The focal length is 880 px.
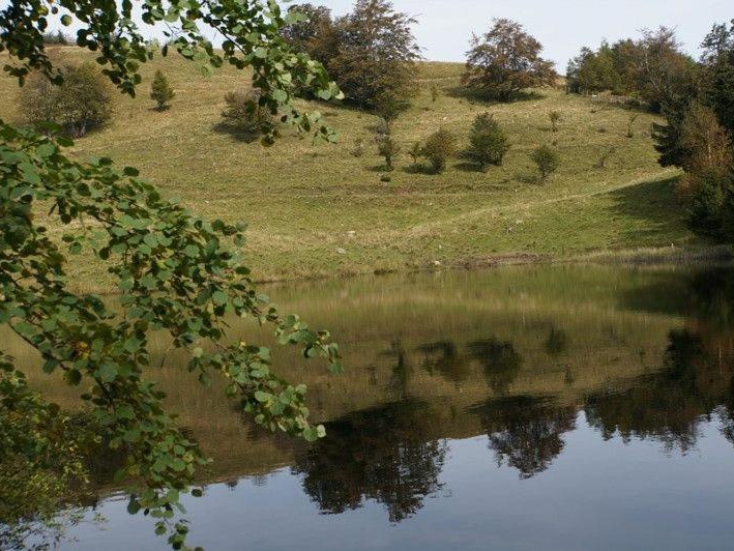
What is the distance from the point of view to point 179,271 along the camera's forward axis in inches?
209

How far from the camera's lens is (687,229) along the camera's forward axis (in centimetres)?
6113

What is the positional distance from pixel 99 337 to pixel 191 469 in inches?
48.4

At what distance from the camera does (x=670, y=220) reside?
64.6 meters

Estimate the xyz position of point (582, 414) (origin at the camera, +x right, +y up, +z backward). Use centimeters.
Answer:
(508, -328, -2060)

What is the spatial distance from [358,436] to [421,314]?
20678 mm

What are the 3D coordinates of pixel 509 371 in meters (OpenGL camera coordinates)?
(4.28, -2.87, -26.17)

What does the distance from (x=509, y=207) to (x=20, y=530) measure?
62476 mm

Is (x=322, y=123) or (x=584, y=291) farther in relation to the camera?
(x=584, y=291)

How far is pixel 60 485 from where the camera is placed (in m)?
13.0

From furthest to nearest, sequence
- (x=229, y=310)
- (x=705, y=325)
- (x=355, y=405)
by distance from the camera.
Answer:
(x=705, y=325), (x=355, y=405), (x=229, y=310)

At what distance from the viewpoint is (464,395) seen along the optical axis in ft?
76.2

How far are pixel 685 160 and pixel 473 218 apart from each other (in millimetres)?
16725

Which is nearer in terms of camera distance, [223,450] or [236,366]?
[236,366]

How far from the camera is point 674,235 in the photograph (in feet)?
202

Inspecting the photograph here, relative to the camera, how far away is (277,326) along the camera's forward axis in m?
5.61

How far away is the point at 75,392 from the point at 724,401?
62.0ft

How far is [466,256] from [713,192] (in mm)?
17219

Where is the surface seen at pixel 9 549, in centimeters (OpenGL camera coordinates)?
(-517, -396, -1273)

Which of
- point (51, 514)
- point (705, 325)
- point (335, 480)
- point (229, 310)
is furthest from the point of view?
point (705, 325)

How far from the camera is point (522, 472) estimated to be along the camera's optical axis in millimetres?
16406

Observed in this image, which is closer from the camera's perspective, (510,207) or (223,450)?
(223,450)

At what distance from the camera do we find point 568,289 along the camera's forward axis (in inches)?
1783
